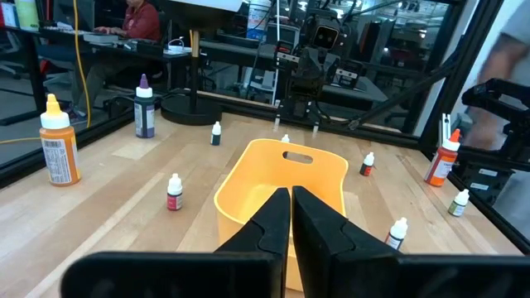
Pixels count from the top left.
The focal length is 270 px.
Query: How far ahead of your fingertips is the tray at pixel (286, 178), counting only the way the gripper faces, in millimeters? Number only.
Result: 289
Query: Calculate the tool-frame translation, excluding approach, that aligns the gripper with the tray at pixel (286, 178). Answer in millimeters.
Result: right by 20, down by 129
